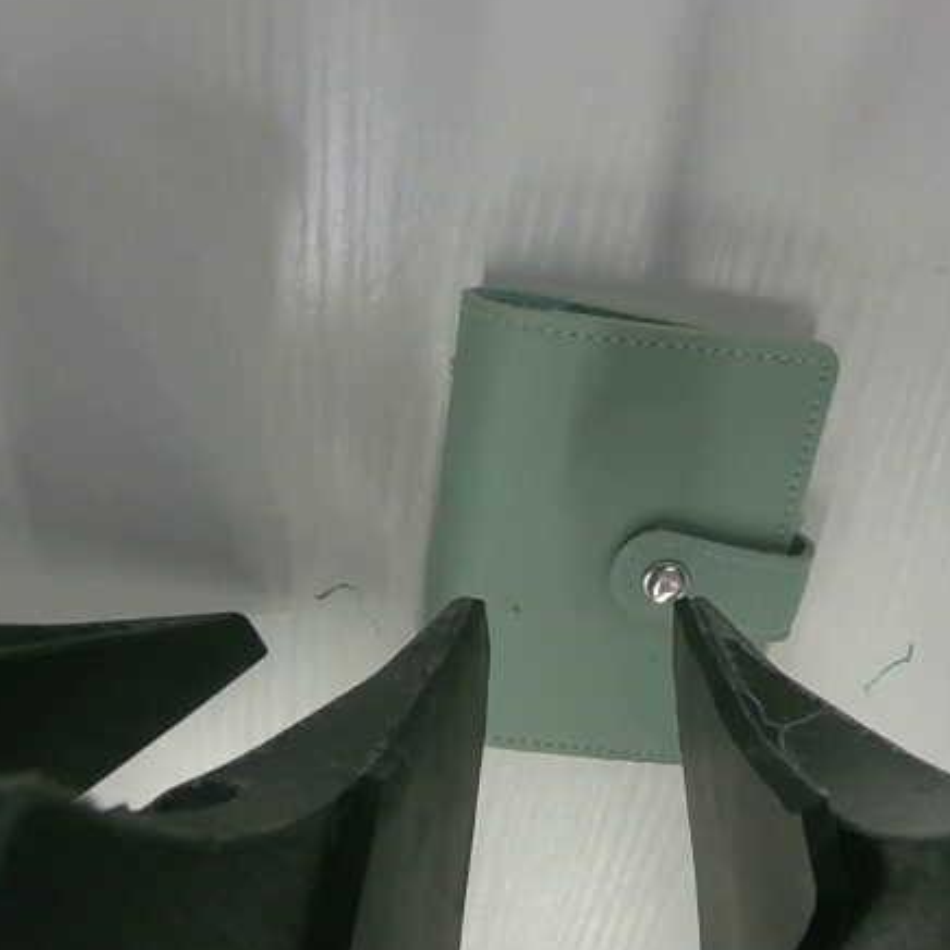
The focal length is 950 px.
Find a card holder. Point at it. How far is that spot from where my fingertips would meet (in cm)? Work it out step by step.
Where the fingertips would meet: at (577, 615), depth ~ 15.0 cm
Card holder: at (635, 423), depth ~ 18.9 cm
Ahead = object depth - fingertip depth = 18.9 - 15.0 = 3.9 cm
Right of the fingertips ~ 1.1 cm
Down from the fingertips ~ -3.4 cm
Straight-line distance = sqrt(ahead**2 + right**2 + down**2) = sqrt(3.9**2 + 1.1**2 + (-3.4)**2) = 5.3 cm
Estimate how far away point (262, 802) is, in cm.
7.0
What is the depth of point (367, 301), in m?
0.193
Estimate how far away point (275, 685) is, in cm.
23.4
